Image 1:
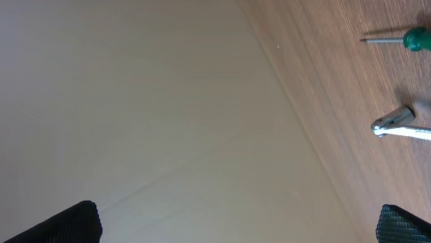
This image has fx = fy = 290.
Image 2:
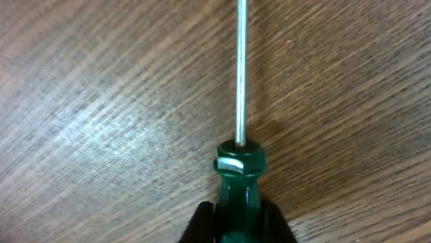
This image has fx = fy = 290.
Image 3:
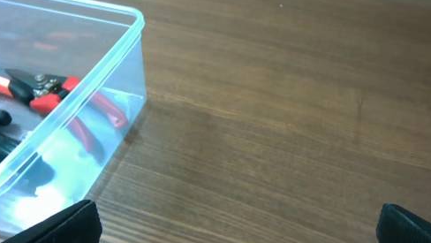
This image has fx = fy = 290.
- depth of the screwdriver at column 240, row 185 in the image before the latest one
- Roughly 3.3 inches.
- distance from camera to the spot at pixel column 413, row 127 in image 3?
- I'd estimate 11.8 inches.
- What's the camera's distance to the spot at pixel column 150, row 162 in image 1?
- Depth: 25.2 inches.
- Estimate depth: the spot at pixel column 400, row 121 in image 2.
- The spot at pixel column 400, row 121 in image 2 sits about 3.1 inches away.
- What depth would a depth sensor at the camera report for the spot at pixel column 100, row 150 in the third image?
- It's 9.7 inches away.
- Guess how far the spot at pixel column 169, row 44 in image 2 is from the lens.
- The spot at pixel column 169, row 44 in image 2 sits about 3.5 inches away.
